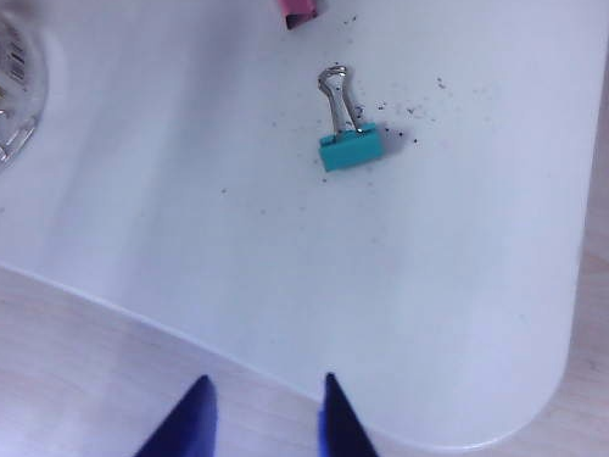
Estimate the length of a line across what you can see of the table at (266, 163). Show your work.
Actual size ≈ 26.2 cm
Edge pixels: (15, 163), (591, 163)
Apparent size = 591 - 15 = 576 px
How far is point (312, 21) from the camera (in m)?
0.264
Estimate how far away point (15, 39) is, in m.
0.267
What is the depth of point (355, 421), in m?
0.082
